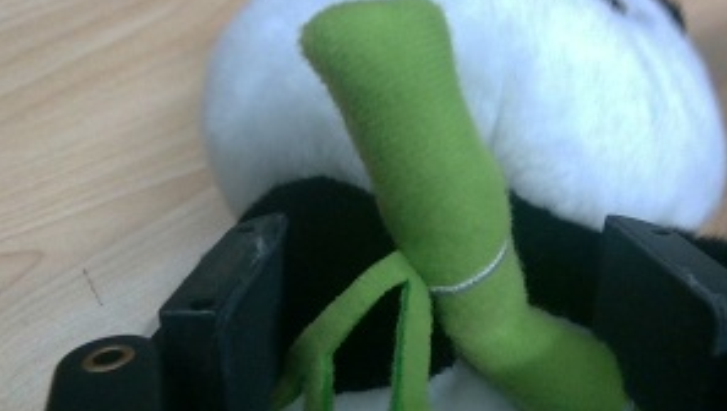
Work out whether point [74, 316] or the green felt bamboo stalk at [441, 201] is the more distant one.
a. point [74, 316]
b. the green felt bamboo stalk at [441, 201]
a

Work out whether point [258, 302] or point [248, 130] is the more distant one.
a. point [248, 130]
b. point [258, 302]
a

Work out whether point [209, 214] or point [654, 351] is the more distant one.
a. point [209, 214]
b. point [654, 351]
a

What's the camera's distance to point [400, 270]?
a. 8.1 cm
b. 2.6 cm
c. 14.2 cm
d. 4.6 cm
a

